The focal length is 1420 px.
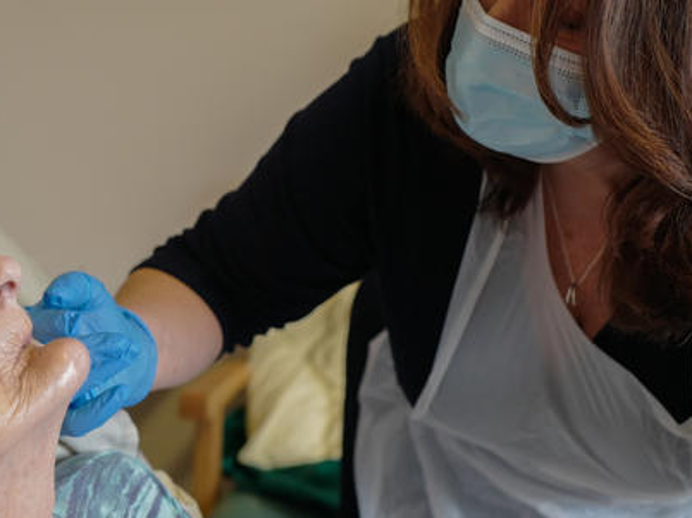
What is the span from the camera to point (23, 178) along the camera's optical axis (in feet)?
10.2

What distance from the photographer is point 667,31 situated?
1.19m

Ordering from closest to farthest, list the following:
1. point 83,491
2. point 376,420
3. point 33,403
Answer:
point 33,403 < point 83,491 < point 376,420

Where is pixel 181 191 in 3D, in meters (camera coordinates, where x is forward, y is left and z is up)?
(3.09, 0.36, 0.15)

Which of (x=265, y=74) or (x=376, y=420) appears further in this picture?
(x=265, y=74)

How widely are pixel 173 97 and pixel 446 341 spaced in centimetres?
162

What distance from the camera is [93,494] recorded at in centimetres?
129

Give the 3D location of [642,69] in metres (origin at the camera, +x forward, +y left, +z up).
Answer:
(1.19, -0.24, 0.15)

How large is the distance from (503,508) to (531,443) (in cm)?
11

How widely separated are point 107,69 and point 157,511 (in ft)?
6.21

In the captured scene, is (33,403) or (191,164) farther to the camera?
(191,164)

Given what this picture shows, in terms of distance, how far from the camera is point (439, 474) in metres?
1.70

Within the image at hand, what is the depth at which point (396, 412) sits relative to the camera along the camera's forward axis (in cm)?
178

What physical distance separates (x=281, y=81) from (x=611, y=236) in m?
1.75

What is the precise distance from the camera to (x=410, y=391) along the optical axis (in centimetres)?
168

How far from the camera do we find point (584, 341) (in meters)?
1.47

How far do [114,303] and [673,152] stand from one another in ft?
1.82

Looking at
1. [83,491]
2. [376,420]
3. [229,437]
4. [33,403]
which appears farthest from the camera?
[229,437]

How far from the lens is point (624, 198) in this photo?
4.33 ft

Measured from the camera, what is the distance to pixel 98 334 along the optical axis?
127 cm

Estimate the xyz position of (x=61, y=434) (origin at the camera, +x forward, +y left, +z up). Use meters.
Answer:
(1.28, 0.26, -0.16)

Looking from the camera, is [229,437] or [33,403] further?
[229,437]

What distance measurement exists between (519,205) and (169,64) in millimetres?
1692
